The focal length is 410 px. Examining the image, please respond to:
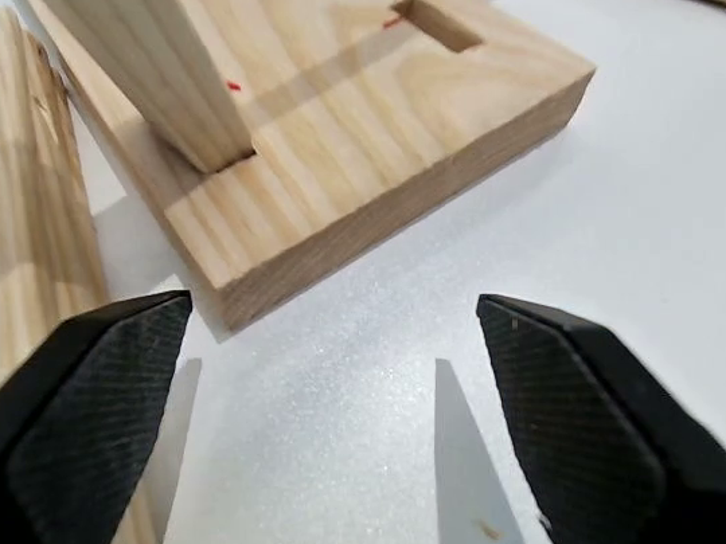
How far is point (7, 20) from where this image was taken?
173mm

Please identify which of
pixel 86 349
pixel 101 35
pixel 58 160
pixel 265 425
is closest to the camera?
pixel 86 349

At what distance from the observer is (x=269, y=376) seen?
0.116m

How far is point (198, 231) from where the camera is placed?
11.3cm

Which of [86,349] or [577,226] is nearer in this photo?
[86,349]

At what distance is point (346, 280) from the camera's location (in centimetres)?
13.4

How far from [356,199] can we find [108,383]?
3.13 inches

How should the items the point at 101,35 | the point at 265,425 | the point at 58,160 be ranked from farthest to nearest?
the point at 58,160 > the point at 265,425 > the point at 101,35

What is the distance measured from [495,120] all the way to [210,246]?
0.327ft

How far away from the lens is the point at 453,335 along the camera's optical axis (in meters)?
0.125

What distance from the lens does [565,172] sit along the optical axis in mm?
160

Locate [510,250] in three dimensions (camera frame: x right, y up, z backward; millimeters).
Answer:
(49, 7, -141)

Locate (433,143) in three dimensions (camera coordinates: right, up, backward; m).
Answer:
(0.022, 0.041, -0.133)

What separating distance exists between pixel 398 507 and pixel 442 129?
112 millimetres

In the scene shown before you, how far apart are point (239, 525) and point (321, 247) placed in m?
0.076

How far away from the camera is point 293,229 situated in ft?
0.374

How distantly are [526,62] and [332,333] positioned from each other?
121mm

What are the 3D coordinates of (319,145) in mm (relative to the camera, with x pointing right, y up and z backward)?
(-14, 40, -131)

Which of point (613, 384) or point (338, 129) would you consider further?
point (338, 129)

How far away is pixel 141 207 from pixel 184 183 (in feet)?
0.138

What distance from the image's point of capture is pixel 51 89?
6.82 inches

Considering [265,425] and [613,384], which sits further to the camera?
[265,425]

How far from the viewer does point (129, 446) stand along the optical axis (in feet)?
0.228
